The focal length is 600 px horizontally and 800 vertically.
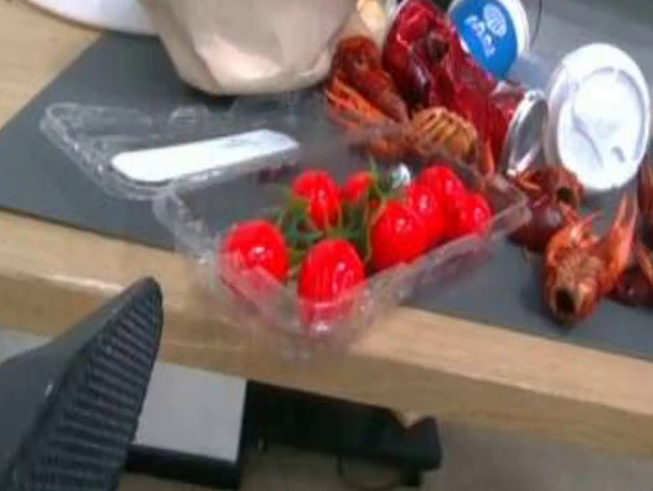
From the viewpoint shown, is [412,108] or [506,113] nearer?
[506,113]

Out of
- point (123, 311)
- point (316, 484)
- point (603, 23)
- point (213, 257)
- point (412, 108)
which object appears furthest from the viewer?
point (603, 23)

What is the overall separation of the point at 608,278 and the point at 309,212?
0.173 m

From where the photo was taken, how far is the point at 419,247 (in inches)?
11.63

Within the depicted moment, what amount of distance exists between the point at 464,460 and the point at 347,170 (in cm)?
112.0

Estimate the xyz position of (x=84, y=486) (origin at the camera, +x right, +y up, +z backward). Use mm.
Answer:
(-37, -28, -94)

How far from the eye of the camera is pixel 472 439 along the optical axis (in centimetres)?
141.4

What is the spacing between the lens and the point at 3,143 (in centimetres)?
31.5

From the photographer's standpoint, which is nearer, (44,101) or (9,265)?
(9,265)

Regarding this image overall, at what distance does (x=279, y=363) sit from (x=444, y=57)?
245 millimetres

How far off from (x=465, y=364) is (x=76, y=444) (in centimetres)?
20.7

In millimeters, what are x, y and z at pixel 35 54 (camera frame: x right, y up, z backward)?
(-201, 99, -419)

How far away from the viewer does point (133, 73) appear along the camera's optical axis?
0.427 meters

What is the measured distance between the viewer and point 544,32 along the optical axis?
286.3cm

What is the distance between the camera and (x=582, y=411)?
0.272 m

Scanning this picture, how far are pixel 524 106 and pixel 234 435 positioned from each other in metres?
0.850

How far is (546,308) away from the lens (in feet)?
1.042

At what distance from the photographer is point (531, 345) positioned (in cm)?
29.3

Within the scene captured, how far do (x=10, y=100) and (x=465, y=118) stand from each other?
0.289 meters

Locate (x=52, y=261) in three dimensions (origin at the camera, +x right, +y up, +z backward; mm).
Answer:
(-115, -5, -257)

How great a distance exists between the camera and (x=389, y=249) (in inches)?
11.42

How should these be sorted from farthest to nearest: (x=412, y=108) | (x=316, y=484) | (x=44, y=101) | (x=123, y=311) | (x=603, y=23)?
(x=603, y=23) > (x=316, y=484) > (x=412, y=108) > (x=44, y=101) > (x=123, y=311)

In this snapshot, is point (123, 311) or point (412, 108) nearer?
point (123, 311)
